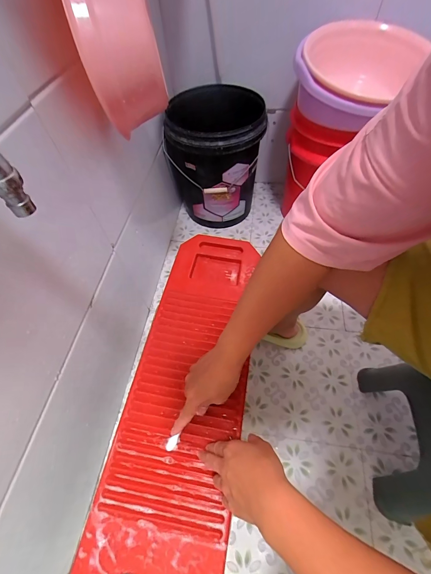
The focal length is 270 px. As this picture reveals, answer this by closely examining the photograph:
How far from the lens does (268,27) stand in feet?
2.547

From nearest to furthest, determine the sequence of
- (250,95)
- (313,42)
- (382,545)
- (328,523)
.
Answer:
(328,523)
(382,545)
(313,42)
(250,95)

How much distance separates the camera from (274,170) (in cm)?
123.2

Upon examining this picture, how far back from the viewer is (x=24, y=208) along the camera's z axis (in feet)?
0.629

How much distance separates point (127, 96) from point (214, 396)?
462 millimetres

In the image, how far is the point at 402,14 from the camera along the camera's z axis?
2.297 ft

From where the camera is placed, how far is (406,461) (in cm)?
61.5

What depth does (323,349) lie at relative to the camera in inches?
30.24

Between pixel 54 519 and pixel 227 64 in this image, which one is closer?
pixel 54 519

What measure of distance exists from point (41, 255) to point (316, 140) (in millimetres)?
742

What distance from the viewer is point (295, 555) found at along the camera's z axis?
22.1cm

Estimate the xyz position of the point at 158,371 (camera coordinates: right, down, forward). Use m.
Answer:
(-0.102, 0.151, 0.475)

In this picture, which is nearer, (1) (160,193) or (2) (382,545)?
(2) (382,545)

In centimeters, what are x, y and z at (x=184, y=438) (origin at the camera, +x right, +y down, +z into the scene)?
(-4.9, 24.1, 42.3)

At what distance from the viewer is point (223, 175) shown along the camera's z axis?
2.776 feet

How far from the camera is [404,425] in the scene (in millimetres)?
659

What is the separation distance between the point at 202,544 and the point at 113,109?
0.649 meters

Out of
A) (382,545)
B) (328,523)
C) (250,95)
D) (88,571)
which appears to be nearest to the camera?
(328,523)

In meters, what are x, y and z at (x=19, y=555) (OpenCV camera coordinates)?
(-0.378, 0.518, 0.516)

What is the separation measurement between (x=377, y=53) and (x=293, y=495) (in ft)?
3.201

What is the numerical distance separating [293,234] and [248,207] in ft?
2.630

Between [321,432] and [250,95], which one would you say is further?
[250,95]

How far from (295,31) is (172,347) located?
1051 millimetres
